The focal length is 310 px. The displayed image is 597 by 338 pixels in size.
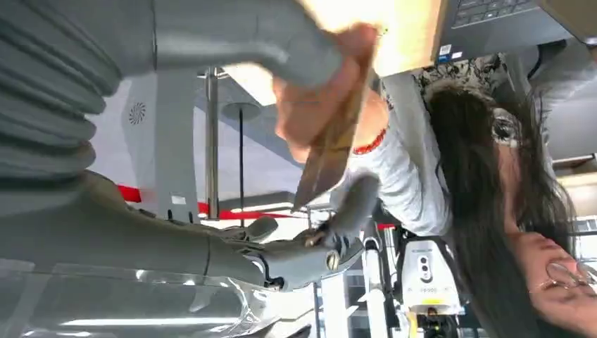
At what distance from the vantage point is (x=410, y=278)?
5.391 ft

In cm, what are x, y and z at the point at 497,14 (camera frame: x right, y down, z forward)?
(29.0, -22.9, 44.1)

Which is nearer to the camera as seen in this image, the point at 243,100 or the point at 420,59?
the point at 420,59

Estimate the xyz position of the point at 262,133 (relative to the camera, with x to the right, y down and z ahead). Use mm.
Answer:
(-337, -344, 2784)

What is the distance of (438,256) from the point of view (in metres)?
1.627

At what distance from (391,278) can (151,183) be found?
1448 millimetres

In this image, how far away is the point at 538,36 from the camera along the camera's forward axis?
49.5 cm

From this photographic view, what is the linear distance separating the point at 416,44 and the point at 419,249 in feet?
4.601

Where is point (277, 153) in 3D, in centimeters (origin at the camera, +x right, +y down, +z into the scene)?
(-24.2, -19.7, 334.4)

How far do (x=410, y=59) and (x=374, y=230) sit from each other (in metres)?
1.454

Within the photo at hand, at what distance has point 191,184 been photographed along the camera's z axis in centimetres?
120.7

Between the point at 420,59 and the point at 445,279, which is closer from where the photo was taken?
the point at 420,59

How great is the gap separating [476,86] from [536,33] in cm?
28.9

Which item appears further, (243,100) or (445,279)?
(243,100)

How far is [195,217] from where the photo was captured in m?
1.183

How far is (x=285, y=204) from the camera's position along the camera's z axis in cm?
541.0

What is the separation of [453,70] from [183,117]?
994 millimetres

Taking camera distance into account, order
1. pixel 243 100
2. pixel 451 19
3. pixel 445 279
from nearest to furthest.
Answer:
1. pixel 451 19
2. pixel 445 279
3. pixel 243 100

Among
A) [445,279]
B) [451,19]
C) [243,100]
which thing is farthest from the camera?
[243,100]

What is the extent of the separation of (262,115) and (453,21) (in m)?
2.037

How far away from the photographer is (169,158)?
1.141 m

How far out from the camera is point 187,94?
130.0 cm

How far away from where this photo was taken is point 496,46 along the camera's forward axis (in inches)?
20.13
